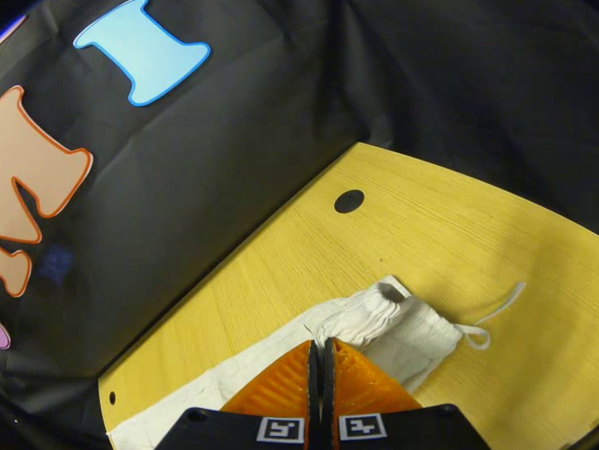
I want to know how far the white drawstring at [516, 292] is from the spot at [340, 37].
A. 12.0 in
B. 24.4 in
B
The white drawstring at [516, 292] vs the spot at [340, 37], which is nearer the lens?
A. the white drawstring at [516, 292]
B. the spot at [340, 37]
A
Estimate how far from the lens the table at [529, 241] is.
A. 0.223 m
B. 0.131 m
A
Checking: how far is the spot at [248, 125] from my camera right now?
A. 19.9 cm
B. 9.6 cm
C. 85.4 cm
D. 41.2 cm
D
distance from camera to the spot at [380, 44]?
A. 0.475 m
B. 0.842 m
A
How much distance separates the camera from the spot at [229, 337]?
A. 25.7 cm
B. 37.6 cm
B
